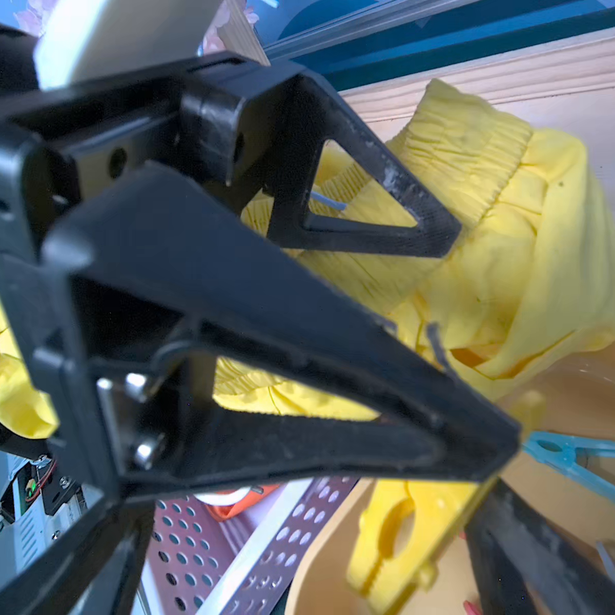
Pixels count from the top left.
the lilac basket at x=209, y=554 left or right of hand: left
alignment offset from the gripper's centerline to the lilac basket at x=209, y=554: 0.071 metres left, 0.197 metres down
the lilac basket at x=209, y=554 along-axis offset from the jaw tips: 0.086 metres
